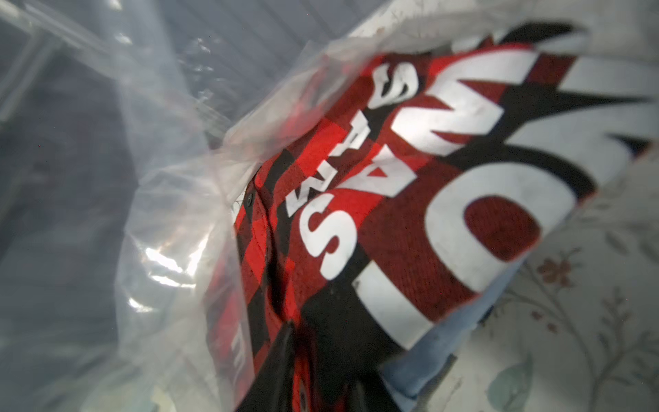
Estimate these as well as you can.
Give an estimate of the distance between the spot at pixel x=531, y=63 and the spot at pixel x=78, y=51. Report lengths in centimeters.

Around 74.8 centimeters

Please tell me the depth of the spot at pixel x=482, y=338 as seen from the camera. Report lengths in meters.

Around 0.129 meters

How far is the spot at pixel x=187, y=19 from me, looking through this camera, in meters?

Around 0.407 meters

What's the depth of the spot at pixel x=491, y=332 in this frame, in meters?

Around 0.127 meters

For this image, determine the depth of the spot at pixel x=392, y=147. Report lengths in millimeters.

Around 117 millimeters

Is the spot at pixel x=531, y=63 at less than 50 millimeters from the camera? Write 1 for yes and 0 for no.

0

